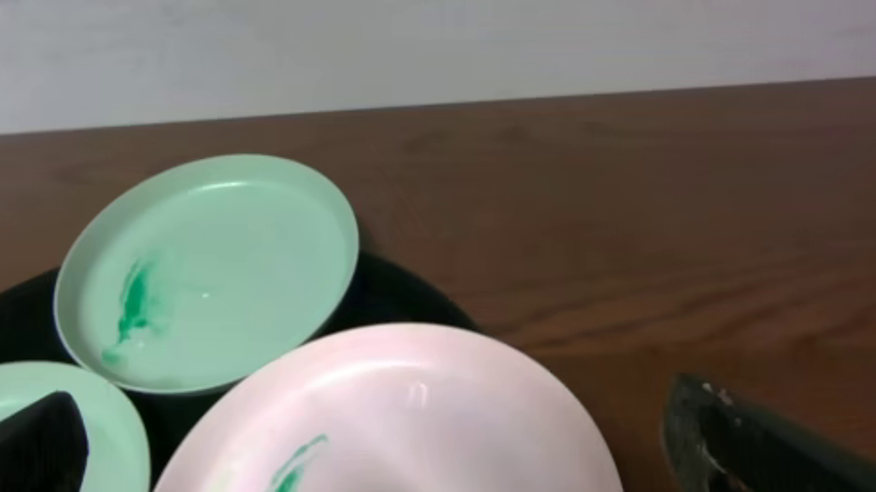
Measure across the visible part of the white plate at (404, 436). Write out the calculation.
Physical size ≈ 17.3 cm
Edges: (189, 435), (599, 435)
Apparent size = 599 - 189 = 410 px
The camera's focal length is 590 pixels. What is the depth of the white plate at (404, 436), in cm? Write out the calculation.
Depth = focal length * physical size / apparent size = 590 * 17.3 / 410 = 24.9 cm
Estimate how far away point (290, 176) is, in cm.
40.2
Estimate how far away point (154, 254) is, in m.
0.378
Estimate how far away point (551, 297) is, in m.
0.354
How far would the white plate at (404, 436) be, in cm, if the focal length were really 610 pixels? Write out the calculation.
Depth = focal length * physical size / apparent size = 610 * 17.3 / 410 = 25.7 cm
